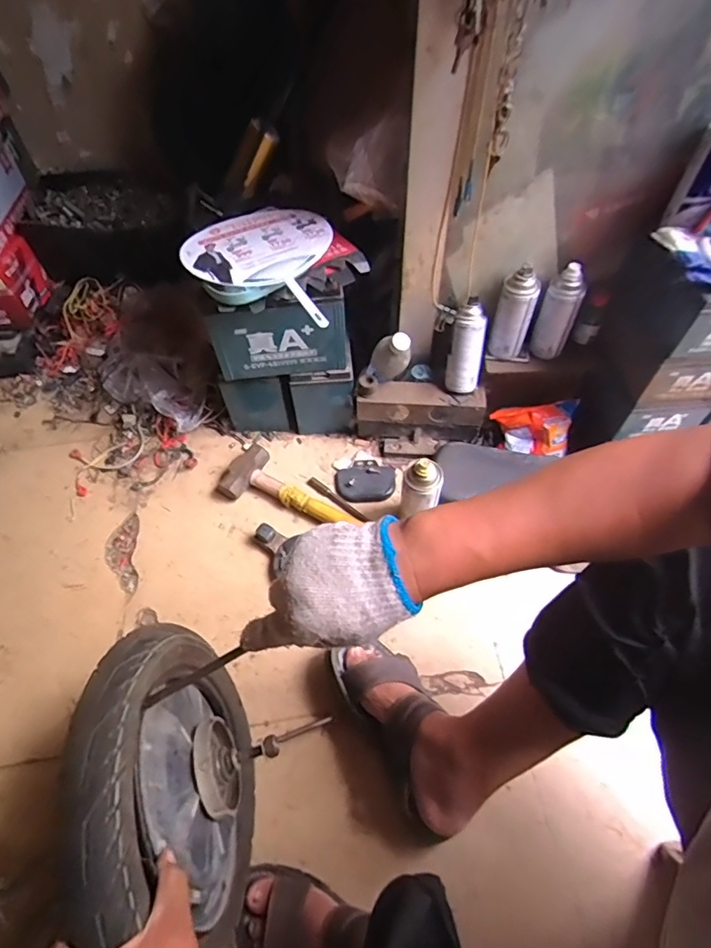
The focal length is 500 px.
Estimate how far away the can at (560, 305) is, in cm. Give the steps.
Edges: (577, 262), (540, 360)
Physical size ≈ 18.4 cm
Size in the image = √((577 - 540)² + (360 - 262)²) = 105 px
Distance from the camera = focal length × physical size / size in the image = 500 × 18.4 / 105 = 87.6 cm
